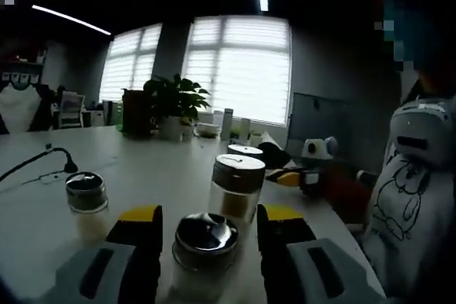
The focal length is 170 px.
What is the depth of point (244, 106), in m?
2.438
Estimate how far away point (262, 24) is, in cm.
222.0
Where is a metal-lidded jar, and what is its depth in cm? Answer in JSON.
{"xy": [204, 244], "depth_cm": 8.6}
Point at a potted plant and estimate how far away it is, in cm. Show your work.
Pixel: (177, 99)
Endpoints: (152, 113), (204, 98)
Apparent size = √((204 − 152)² + (113 − 98)²) = 54 px
Real size ≈ 30.7 cm
Distance from the camera = focal length × real size ÷ apparent size = 170 × 30.7 ÷ 54 = 96.6 cm
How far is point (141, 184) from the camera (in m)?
0.327
